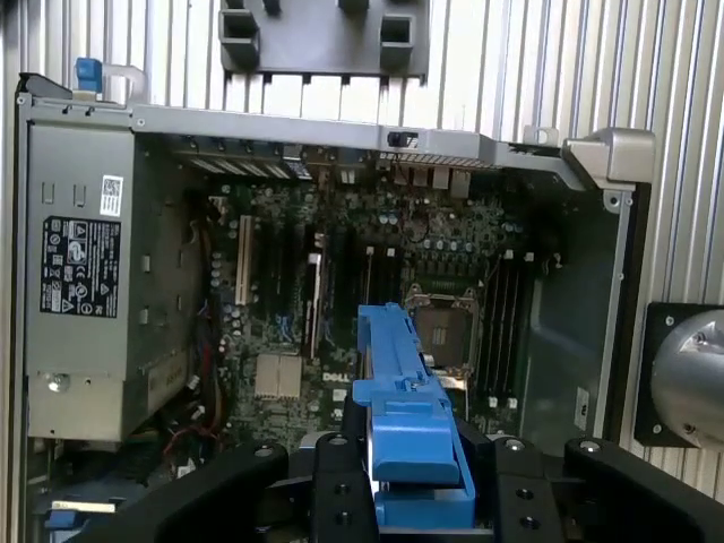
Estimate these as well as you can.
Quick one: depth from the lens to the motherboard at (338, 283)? Approx. 0.439 m
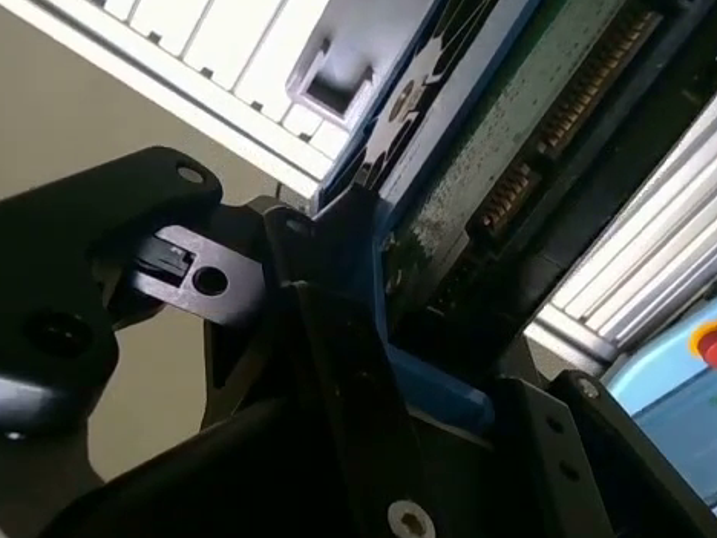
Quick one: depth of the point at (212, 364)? Approx. 0.101 m
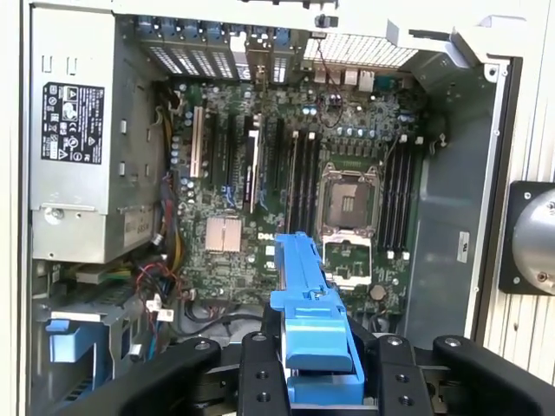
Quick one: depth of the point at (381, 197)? Approx. 0.441 m
